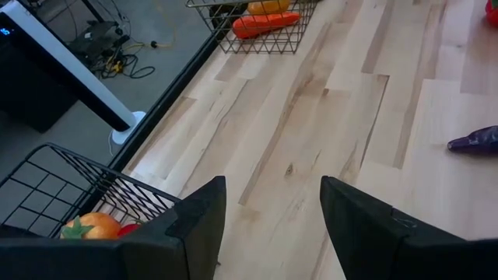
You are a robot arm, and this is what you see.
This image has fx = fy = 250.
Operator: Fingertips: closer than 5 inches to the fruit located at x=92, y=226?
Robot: No.
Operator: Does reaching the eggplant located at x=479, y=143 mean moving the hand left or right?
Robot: Right.
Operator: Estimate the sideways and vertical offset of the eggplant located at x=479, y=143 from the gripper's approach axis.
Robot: Right by 236 millimetres, down by 38 millimetres.
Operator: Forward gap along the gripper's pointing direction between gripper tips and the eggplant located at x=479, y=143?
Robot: 157 millimetres.
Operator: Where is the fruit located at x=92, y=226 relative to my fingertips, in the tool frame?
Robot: Left by 206 millimetres, down by 147 millimetres, forward by 156 millimetres.
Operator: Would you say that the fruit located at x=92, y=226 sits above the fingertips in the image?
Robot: No.
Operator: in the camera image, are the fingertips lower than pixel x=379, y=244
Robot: No.
